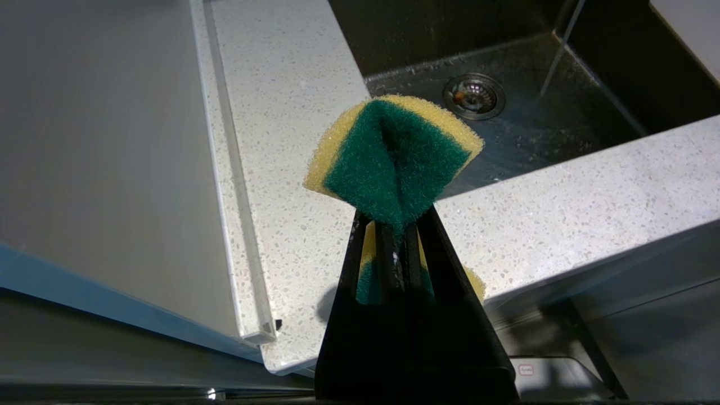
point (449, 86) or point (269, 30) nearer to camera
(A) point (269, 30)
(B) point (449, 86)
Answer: A
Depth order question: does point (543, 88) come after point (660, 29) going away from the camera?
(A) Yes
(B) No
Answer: A
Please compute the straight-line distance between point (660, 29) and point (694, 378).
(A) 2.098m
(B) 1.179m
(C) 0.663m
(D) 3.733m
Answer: C
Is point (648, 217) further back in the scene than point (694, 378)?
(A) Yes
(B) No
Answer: B
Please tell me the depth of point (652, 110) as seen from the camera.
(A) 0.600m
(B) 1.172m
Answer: A
